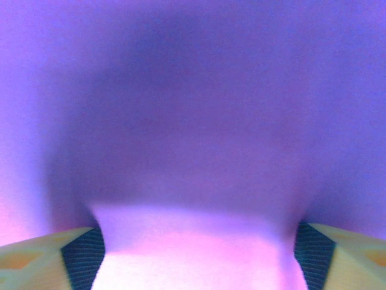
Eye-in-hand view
Say the move that gets the fingers lined up with the sheet near (193,121). Answer in cm. Round it. Don't use digits.
Left by zero centimetres / up by five centimetres

